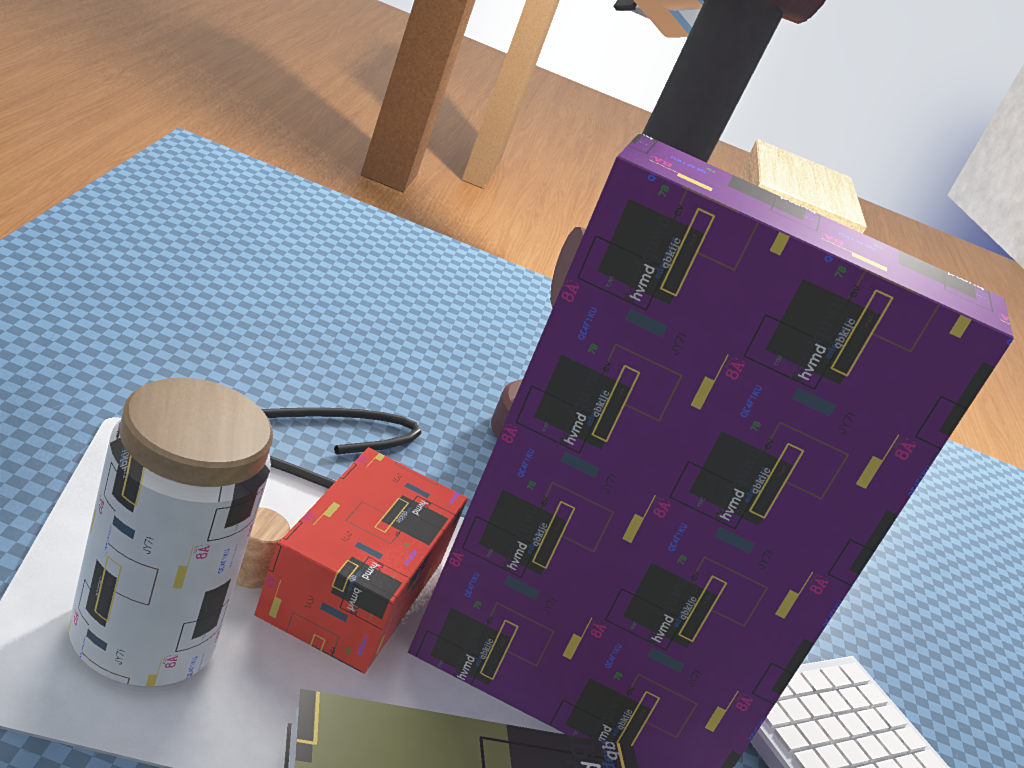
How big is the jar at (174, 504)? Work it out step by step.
True size ≈ 16.0 cm
Opposite edges: (122, 681), (211, 382)
Apparent size = √((211 - 122)² + (681 - 382)²) = 312 px
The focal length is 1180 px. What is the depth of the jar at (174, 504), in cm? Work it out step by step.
Depth = focal length · true size / apparent size = 1180 · 16.0 / 312 = 60.5 cm
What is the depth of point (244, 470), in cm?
55.3
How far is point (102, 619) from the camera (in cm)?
58.5
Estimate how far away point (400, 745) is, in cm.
60.1
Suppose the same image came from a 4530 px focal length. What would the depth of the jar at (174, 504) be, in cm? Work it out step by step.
Depth = focal length · true size / apparent size = 4530 · 16.0 / 312 = 232.3 cm
